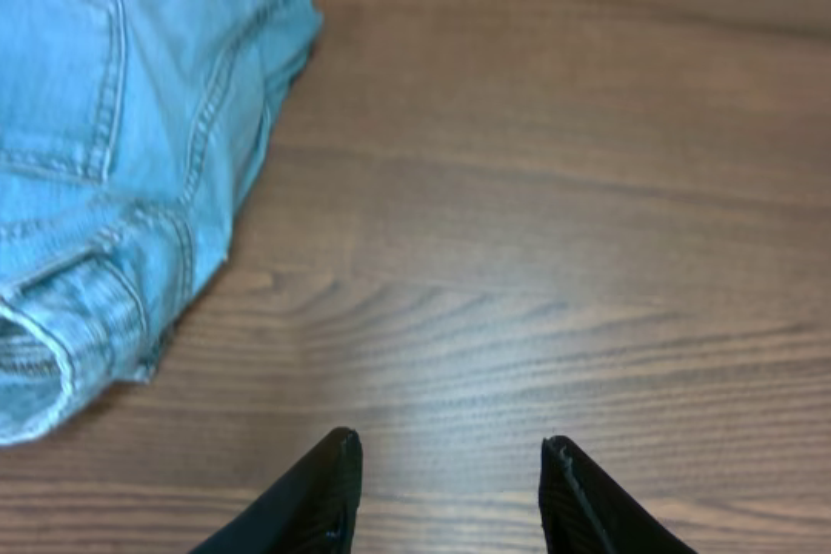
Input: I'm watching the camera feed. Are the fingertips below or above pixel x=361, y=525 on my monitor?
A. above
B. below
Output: A
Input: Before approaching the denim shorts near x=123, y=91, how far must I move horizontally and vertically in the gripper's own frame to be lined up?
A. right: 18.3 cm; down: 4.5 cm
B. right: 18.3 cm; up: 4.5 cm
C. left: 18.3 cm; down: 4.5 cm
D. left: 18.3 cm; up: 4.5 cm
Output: D
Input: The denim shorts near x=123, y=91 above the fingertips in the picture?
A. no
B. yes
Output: B
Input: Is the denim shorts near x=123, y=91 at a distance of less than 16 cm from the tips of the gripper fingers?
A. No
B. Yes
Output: A
